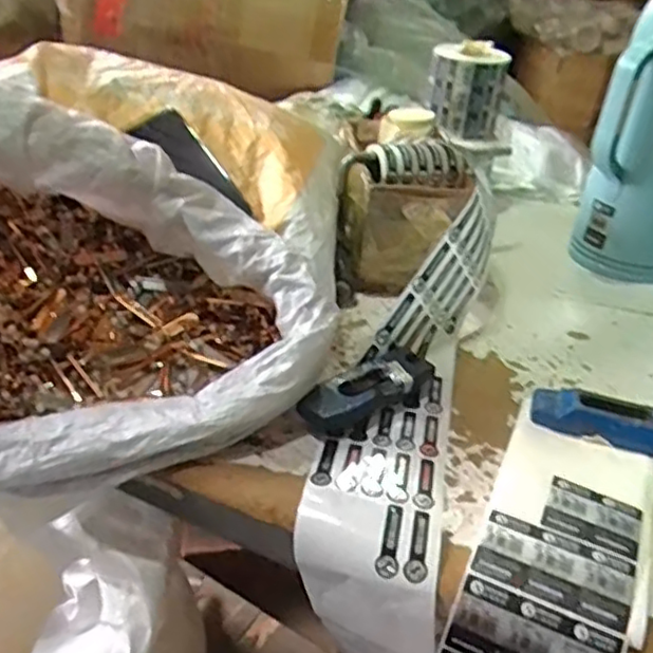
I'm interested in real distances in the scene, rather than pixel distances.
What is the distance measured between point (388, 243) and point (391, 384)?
0.207 meters

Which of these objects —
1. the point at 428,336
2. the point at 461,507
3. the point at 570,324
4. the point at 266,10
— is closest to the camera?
the point at 461,507

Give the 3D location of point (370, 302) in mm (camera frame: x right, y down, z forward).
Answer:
(48, -26, 756)

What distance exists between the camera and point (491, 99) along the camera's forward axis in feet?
3.056

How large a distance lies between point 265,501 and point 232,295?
24.5 cm

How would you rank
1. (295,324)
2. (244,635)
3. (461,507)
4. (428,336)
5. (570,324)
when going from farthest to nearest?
1. (244,635)
2. (570,324)
3. (428,336)
4. (295,324)
5. (461,507)

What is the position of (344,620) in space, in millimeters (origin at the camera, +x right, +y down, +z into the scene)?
(13, 211, 491)

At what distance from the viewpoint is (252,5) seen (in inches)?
50.53

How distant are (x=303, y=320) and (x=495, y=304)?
0.297 meters

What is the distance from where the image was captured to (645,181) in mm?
806

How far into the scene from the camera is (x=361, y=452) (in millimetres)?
543

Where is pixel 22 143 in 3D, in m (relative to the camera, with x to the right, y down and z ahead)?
(-0.262, -0.158, 0.601)

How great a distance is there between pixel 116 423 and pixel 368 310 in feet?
1.043

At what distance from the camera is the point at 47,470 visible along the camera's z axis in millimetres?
497

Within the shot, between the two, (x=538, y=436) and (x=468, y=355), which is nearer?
(x=538, y=436)

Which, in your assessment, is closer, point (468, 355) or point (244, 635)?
point (468, 355)

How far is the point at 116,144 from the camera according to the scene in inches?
24.44

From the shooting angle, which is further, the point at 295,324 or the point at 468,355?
the point at 468,355

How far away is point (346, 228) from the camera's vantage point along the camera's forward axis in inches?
32.59

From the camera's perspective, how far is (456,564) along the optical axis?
1.485 ft

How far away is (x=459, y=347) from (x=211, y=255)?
0.856 feet

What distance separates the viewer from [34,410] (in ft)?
1.779

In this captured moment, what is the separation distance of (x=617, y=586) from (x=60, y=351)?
0.456 metres
